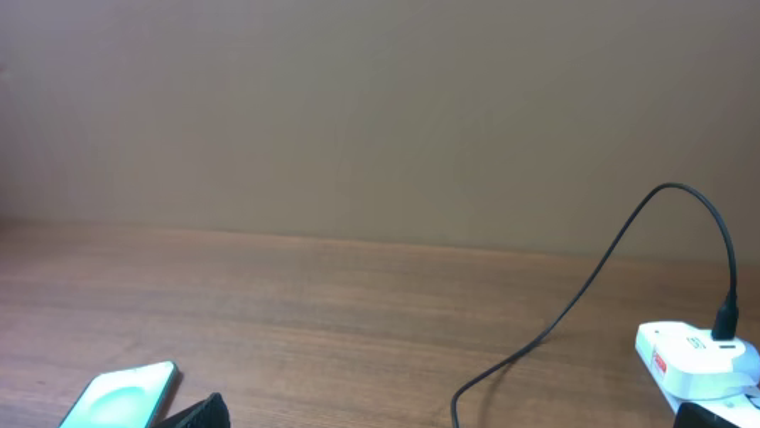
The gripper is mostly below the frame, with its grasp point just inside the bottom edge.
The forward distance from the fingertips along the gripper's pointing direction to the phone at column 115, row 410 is 20 cm.
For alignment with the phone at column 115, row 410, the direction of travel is left.
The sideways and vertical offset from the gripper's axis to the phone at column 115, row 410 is 26 cm left and 19 cm down.
